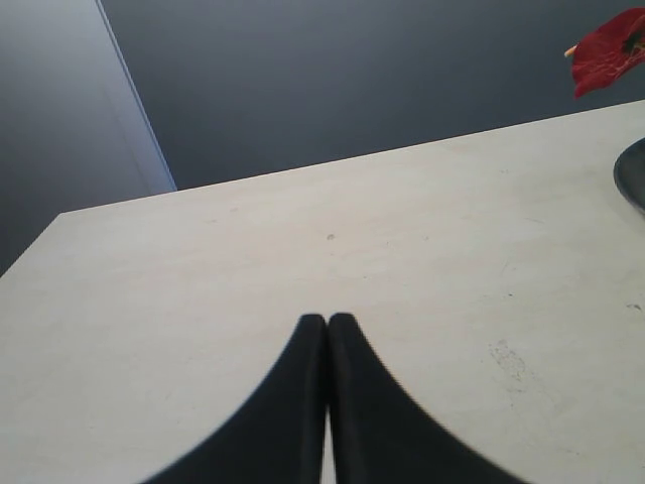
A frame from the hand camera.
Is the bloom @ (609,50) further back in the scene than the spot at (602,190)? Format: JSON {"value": false}
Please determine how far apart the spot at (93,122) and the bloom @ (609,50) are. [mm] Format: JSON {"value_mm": 927}
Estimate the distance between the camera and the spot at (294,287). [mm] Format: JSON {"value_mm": 468}
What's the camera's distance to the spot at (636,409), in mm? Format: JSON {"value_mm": 296}
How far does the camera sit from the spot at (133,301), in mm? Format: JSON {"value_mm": 504}
